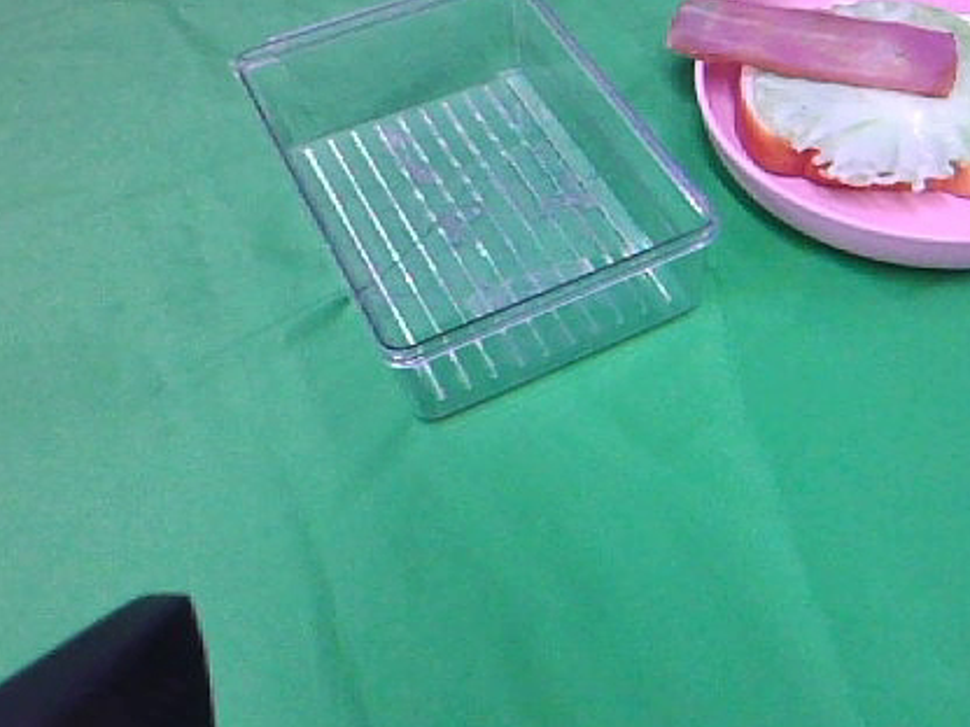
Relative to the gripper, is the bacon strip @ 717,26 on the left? no
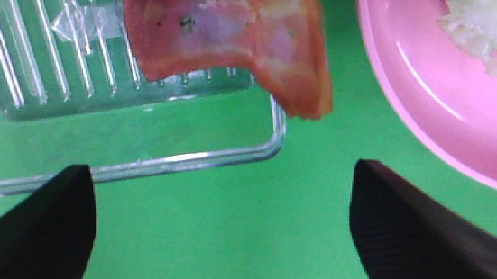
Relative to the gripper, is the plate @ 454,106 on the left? no
